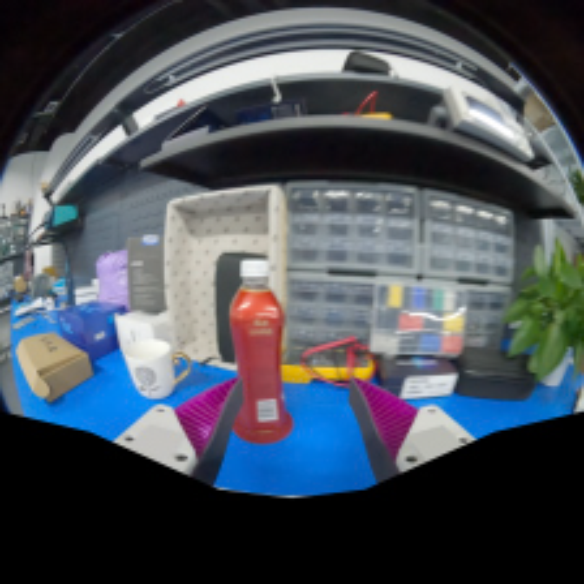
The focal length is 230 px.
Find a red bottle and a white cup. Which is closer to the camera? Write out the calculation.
Red bottle: at (256, 316), depth ≈ 22.6 cm
White cup: at (149, 361), depth ≈ 27.8 cm
Depths: 22.6 < 27.8
Closer: red bottle
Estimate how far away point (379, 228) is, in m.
0.419
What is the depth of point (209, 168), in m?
0.477
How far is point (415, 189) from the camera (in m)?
0.379
